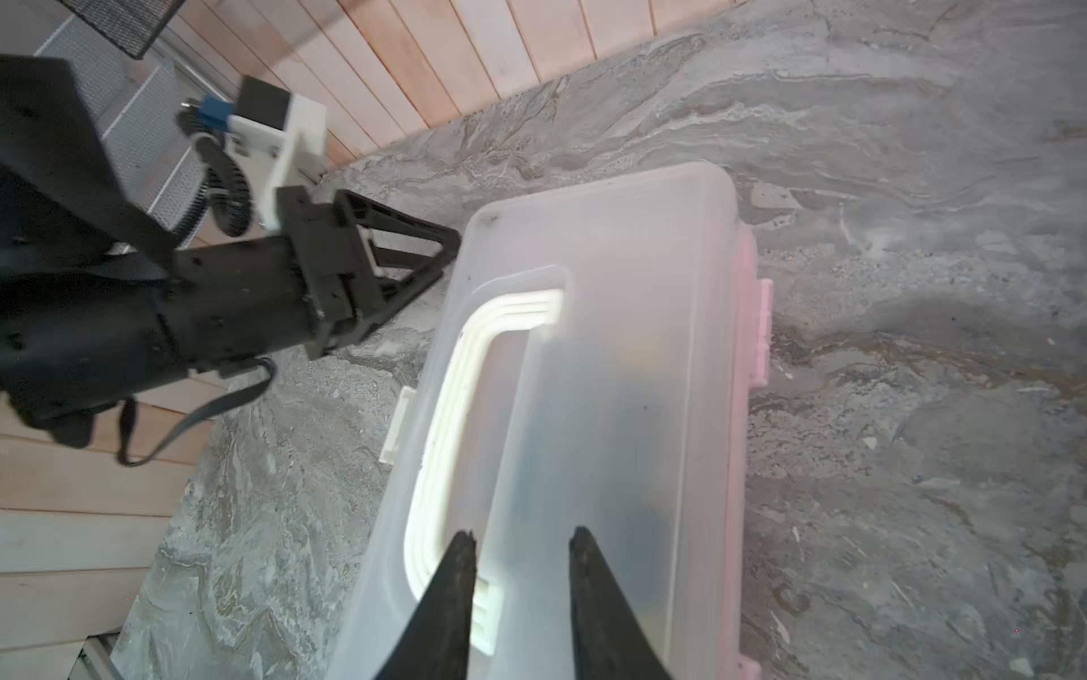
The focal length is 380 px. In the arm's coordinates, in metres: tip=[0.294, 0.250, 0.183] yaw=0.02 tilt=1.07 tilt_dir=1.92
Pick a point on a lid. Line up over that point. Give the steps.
Lid: pixel (541, 310)
Where the gripper would land: (660, 555)
Gap right in the image: about -0.005 m
Gap up in the image: about 0.086 m
Image right, in the arm's axes = (cos(yaw), sin(yaw)) = (cos(0.02), sin(0.02)) = (1.000, 0.020)
Image up, in the arm's axes = (-sin(yaw), cos(yaw)) = (-0.020, 1.000)
Move = gap right * image right + gap up * image up = -0.005 * (1.000, 0.020) + 0.086 * (-0.020, 1.000) = (-0.007, 0.086) m
Target = tip + move = (0.294, 0.250) + (-0.007, 0.086) = (0.287, 0.336) m
Length of the move = sqrt((-0.007)^2 + 0.086^2) = 0.086 m
Lined up before the move (within 0.02 m)? 0.086 >= 0.02, so no
